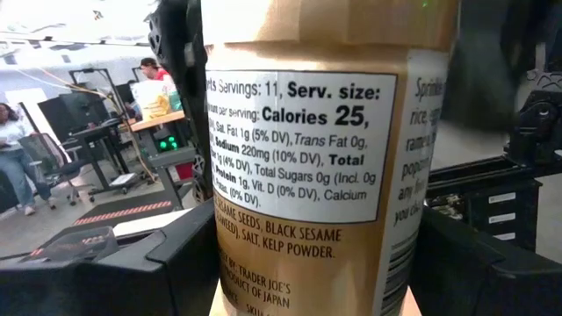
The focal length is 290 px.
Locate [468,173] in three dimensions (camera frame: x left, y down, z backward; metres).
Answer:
(-0.364, 0.024, -0.556)

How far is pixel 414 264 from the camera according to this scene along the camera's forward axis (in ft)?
0.274

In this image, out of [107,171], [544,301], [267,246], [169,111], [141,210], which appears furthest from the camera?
[107,171]

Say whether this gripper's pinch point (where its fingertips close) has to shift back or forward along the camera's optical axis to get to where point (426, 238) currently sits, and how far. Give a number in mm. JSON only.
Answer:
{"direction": "back", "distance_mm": 32}

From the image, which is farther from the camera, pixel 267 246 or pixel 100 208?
pixel 100 208

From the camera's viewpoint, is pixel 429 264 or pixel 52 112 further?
pixel 52 112

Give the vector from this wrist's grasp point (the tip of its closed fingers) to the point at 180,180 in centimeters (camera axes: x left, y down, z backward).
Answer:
(91.5, 15.0, -238.3)

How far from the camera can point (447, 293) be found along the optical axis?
0.070 m

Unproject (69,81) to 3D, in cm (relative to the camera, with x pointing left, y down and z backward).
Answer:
(351.4, -131.4, -462.6)

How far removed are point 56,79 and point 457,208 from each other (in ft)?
19.197

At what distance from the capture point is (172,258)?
0.061m

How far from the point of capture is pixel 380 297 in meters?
0.072

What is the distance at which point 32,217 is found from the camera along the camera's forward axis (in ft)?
13.311

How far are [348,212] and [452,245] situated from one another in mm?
29

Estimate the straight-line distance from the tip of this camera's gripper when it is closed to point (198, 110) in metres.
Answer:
0.092

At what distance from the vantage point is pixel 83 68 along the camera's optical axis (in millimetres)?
4702

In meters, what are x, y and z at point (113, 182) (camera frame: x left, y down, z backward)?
(2.537, 0.315, -4.221)

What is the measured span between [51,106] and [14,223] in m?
1.815

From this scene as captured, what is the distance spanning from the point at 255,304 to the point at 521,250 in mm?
63

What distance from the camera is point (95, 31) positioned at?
4.725 metres

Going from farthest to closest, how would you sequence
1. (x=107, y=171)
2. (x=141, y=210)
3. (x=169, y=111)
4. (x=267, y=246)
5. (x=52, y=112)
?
1. (x=107, y=171)
2. (x=52, y=112)
3. (x=141, y=210)
4. (x=169, y=111)
5. (x=267, y=246)

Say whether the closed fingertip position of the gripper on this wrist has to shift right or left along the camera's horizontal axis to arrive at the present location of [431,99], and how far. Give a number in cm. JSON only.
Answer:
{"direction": "right", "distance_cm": 2.2}

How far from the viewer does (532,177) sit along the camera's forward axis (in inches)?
19.74

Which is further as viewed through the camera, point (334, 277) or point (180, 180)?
point (180, 180)

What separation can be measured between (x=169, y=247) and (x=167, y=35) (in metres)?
0.118

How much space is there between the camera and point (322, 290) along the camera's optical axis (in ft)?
0.220

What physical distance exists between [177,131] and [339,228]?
103.04 inches
